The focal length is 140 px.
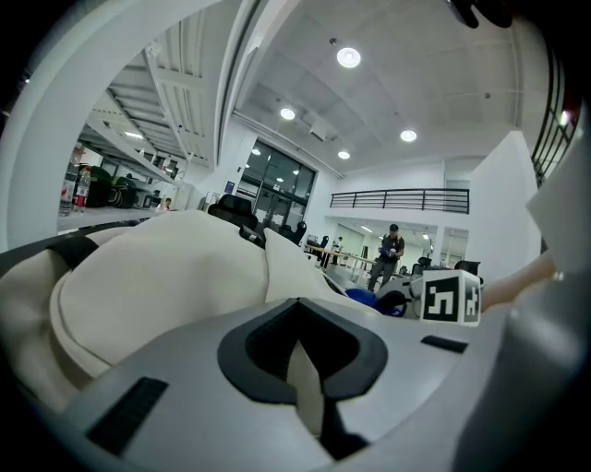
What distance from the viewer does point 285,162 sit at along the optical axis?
618.1 centimetres

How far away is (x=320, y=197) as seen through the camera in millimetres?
6891

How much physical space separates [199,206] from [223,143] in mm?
2480

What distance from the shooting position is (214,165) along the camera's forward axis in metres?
3.984

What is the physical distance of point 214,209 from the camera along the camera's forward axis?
1260 millimetres

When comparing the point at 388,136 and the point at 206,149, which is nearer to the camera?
the point at 206,149

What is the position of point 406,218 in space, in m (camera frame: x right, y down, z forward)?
(3.841, -0.444, 4.032)

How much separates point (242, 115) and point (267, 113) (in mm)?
1114

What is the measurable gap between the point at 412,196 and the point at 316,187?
423.5 cm

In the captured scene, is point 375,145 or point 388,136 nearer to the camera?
point 388,136

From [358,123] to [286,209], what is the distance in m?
4.813

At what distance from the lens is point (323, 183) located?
6.887 meters

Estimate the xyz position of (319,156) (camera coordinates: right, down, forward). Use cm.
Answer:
(121.3, -369.9, 632.4)

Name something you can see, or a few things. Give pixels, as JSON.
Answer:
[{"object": "backpack", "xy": [166, 276]}, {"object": "person", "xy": [387, 254]}]

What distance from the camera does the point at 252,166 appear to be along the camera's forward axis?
544.9cm

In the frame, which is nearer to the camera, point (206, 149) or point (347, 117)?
point (206, 149)

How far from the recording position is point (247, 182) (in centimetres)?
541.4

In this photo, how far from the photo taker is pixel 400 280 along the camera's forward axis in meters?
0.209
